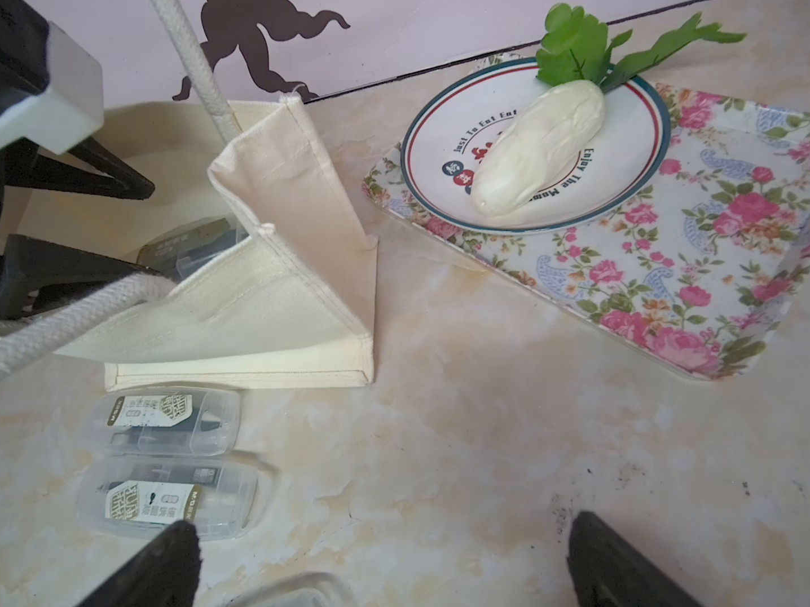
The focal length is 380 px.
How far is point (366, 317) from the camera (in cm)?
27.8
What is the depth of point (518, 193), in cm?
27.0
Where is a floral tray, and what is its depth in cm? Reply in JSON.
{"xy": [685, 272], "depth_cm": 24.6}
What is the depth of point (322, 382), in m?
0.27
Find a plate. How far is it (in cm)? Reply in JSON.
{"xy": [463, 119], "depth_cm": 35.7}
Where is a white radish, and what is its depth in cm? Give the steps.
Pixel: (531, 157)
Edges: (481, 212), (596, 85)
Span in pixels = √((596 − 481)² + (212 − 85)²) = 171 px
Physical span ≈ 12.4 cm
Distance from the camera = focal length × physical span / span in pixels = 380 × 12.4 / 171 = 27.6 cm
